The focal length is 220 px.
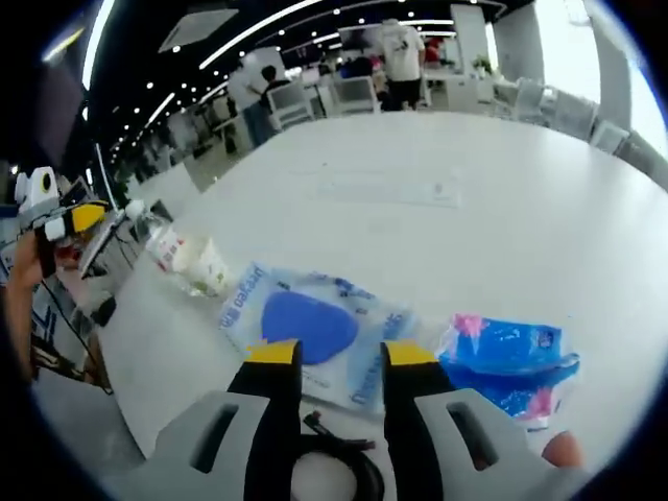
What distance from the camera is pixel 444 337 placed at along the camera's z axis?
0.497 ft

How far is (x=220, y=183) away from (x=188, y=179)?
4.929 feet

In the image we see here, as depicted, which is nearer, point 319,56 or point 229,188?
point 229,188

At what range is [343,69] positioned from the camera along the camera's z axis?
69.26 inches

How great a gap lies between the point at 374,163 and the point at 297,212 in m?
0.201

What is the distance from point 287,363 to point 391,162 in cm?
43.8

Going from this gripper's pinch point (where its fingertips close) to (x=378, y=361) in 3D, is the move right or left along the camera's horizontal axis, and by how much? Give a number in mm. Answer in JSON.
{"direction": "right", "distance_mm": 22}

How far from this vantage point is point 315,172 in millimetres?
482

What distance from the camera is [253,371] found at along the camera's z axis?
74 millimetres

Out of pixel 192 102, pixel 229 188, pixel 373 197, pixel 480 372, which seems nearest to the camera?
pixel 480 372

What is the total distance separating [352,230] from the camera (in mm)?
313

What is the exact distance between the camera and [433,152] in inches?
16.92

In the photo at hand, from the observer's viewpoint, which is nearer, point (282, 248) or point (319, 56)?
point (282, 248)

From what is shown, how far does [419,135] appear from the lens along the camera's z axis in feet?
1.722

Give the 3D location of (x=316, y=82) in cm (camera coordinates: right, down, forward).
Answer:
(-33.5, -249.8, 271.3)

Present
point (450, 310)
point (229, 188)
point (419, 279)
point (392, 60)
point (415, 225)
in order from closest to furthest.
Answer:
1. point (450, 310)
2. point (419, 279)
3. point (415, 225)
4. point (229, 188)
5. point (392, 60)

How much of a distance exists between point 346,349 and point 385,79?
2.672 m

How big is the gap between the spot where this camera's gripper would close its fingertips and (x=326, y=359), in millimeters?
74

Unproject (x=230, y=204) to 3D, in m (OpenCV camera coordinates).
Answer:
(-0.268, -0.104, 0.495)

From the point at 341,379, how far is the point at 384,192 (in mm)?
291

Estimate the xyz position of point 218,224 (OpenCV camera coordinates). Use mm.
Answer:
(-264, -47, 437)

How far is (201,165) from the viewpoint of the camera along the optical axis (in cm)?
402.0

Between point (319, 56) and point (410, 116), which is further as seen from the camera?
point (319, 56)

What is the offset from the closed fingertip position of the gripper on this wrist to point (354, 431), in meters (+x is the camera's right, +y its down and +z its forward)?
(0.002, 0.100, 0.009)

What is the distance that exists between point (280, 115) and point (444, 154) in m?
2.571

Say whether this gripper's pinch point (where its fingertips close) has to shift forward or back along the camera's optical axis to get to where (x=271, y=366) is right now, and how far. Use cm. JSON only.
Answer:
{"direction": "back", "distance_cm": 4.9}

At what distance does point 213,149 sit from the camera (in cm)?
430.4
